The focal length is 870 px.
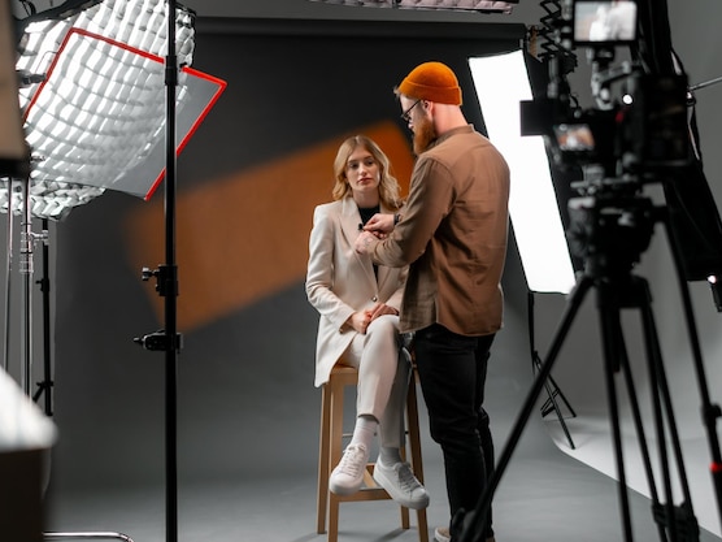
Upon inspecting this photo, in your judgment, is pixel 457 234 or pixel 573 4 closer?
pixel 573 4

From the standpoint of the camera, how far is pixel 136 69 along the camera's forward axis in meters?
2.01

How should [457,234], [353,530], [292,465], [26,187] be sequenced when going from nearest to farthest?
[26,187], [457,234], [353,530], [292,465]

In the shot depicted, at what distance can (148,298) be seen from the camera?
3743 mm

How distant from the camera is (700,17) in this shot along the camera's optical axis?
4192 mm

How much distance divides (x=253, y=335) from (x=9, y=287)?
1.97m

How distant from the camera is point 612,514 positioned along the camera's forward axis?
2.98 m

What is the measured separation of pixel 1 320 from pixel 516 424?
3108 millimetres

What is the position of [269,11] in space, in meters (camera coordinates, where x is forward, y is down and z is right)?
(4.05, -1.22, -0.43)

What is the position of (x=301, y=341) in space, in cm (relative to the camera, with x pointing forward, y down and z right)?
(385, 31, -26)

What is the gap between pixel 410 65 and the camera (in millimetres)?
3969

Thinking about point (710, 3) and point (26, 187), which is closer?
point (26, 187)

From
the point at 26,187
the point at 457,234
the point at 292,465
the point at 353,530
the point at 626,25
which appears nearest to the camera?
the point at 626,25

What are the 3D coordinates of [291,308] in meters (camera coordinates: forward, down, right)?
(3.86, 0.17, -0.31)

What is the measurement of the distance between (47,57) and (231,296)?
199cm

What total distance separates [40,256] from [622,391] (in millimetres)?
2984

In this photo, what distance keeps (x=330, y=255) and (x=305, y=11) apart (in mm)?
1624

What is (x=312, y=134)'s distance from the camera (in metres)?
3.91

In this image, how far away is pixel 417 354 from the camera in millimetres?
2394

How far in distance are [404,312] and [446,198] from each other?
1.16 ft

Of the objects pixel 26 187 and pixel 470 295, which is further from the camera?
pixel 470 295

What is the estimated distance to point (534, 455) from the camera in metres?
3.81

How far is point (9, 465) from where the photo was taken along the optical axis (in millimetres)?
477
